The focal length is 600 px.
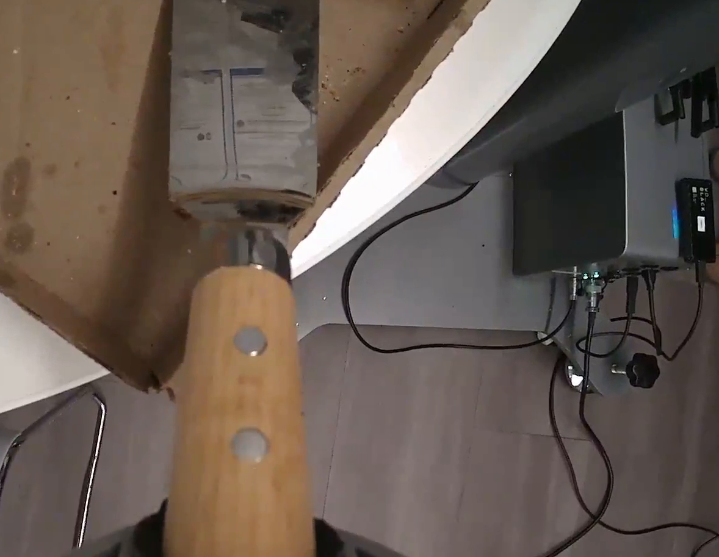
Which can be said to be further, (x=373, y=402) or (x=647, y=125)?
(x=373, y=402)

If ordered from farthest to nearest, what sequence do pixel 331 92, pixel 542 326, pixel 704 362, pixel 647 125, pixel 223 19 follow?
pixel 704 362
pixel 542 326
pixel 647 125
pixel 331 92
pixel 223 19

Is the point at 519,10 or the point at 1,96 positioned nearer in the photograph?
the point at 1,96

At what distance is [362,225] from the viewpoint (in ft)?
0.787

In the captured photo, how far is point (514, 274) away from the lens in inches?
39.82

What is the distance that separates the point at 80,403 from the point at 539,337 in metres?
0.779

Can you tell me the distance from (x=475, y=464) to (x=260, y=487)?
102.4 centimetres

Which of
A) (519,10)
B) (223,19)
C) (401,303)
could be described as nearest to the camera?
(223,19)

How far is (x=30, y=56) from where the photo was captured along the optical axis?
0.664 feet

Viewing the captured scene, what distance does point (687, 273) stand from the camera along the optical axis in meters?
1.249

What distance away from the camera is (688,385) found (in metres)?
1.235

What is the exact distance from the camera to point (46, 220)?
0.198 m

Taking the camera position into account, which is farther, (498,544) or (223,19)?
(498,544)

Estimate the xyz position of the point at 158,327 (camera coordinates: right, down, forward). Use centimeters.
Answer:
(-7.1, 1.6, 20.6)

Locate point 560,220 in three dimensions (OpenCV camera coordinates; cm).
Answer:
(28.9, -8.6, 90.2)

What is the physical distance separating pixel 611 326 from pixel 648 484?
385 mm

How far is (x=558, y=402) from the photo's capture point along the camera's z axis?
112.6 cm

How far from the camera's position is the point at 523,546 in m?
1.081

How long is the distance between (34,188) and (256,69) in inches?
3.52

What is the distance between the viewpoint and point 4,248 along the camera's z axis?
192 millimetres

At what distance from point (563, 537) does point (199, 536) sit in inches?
46.40

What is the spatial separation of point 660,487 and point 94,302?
4.196 feet

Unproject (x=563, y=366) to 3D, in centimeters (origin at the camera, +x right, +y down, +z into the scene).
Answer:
(38.0, 15.7, 113.4)
